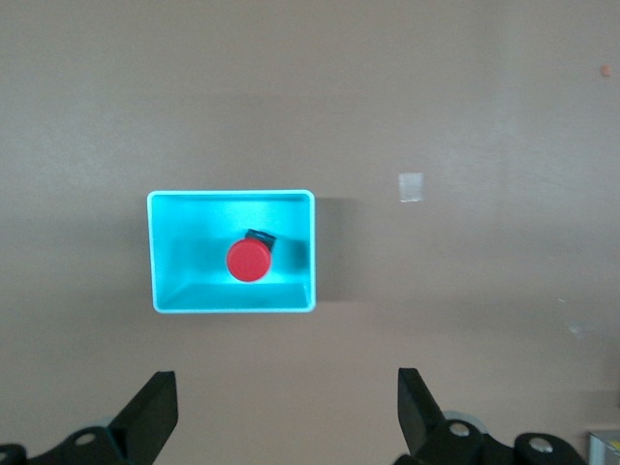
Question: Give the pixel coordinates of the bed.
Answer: I can't tell, because I don't see any bed.

Question: Where in the image can you see the tray?
Answer: (159, 251)

